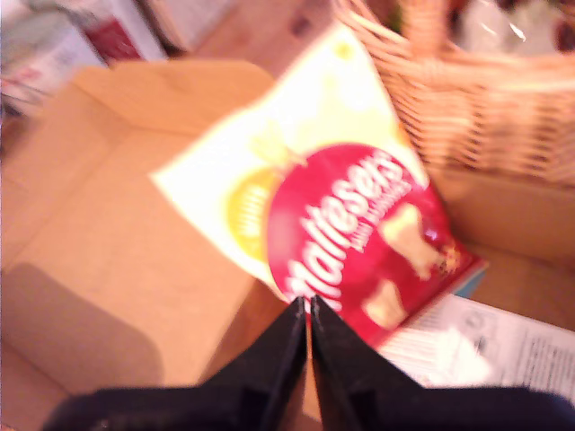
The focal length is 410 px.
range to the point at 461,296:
0.25 m
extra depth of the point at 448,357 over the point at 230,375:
0.15 m
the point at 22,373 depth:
0.21 m
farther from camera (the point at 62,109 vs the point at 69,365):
the point at 62,109
